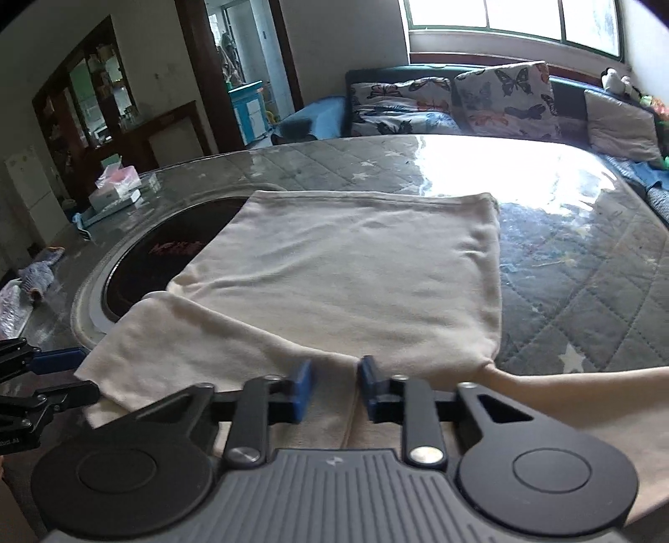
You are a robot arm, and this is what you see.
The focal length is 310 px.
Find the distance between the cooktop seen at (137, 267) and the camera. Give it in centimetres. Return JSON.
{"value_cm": 34.4}
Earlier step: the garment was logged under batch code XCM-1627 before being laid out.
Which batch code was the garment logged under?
The garment was logged under batch code XCM-1627.
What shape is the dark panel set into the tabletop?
Round
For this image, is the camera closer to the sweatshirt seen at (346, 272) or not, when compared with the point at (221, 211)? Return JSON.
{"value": true}
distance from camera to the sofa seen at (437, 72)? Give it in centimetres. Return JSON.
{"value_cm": 149.6}
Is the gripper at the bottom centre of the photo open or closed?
Open
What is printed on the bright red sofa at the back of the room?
The sofa is blue, not red
